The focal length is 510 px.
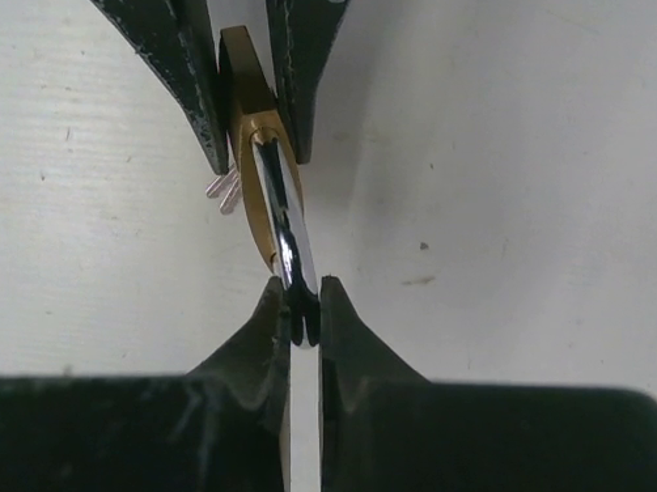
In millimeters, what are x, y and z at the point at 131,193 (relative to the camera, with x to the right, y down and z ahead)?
(-78, -21, 198)

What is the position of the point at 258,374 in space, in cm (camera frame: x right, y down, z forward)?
(-1.1, 2.0, 7.8)

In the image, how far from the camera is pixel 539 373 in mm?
235

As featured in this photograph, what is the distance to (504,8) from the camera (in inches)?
7.24

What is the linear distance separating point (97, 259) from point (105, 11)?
131 millimetres

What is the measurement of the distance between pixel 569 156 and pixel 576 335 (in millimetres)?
81

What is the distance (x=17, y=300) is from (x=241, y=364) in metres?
0.17

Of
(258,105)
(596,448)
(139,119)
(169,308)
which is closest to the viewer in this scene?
(596,448)

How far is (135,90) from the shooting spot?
185 millimetres

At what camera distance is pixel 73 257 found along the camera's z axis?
20.5cm

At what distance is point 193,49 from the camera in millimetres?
114

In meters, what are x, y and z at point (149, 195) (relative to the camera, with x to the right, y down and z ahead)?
(-0.071, -0.020, 0.199)

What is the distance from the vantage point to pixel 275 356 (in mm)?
88

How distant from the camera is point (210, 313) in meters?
0.22

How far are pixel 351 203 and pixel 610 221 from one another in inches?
4.27

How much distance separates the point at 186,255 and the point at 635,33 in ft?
0.63

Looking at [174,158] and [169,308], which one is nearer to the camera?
[174,158]

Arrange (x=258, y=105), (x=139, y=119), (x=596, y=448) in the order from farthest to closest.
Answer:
(x=139, y=119), (x=258, y=105), (x=596, y=448)

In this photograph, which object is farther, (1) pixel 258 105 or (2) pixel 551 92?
(2) pixel 551 92

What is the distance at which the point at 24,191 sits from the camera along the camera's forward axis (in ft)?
0.64

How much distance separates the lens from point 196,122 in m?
0.14

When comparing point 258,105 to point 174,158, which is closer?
point 258,105

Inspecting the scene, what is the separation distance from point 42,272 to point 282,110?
0.14m
